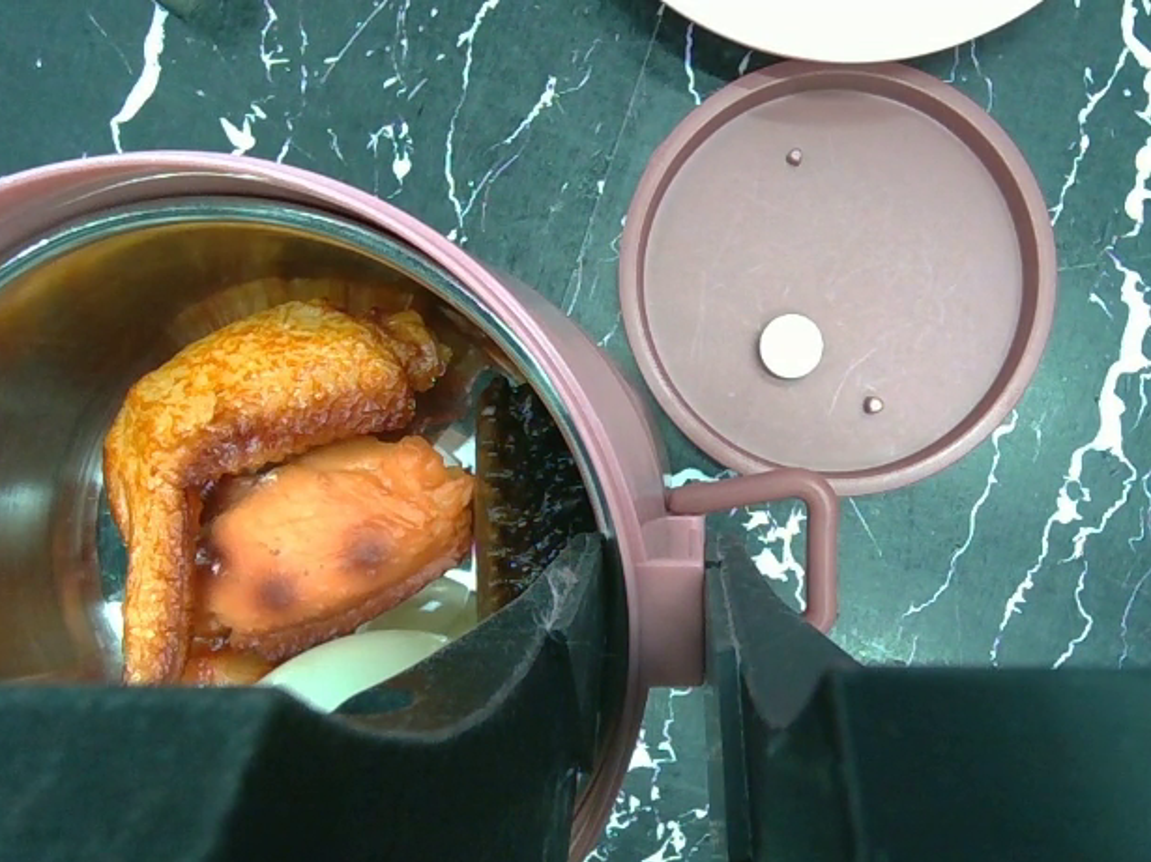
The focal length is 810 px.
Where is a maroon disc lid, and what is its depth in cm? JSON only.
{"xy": [841, 262], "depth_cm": 27.9}
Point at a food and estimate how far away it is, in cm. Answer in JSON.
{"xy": [305, 374], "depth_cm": 15.4}
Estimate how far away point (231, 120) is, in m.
0.28
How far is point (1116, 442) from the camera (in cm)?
28.5
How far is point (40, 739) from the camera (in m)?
0.03
